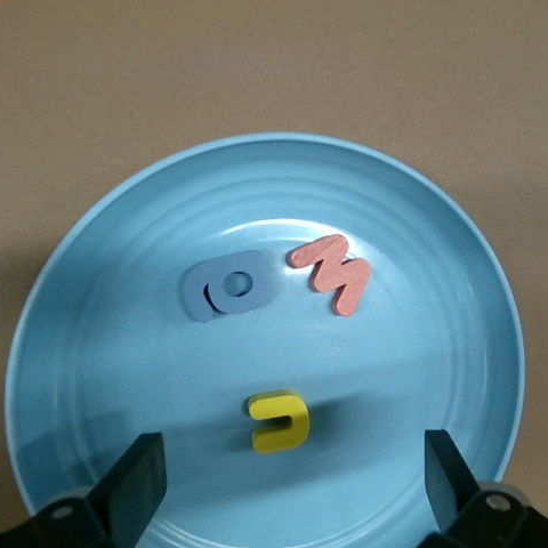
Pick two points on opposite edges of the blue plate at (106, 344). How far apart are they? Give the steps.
Physical span ≈ 19.1 cm
Edge pixels: (13, 340), (522, 340)
Span in the image = 522 - 13 = 509 px
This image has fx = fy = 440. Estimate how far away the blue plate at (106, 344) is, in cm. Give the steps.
Depth = focal length · physical span / span in the image = 440 · 19.1 / 509 = 16.5 cm
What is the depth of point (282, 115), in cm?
18.5
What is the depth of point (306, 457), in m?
0.190
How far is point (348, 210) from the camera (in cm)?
18.3
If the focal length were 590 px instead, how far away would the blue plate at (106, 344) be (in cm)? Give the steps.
Depth = focal length · physical span / span in the image = 590 · 19.1 / 509 = 22.1 cm
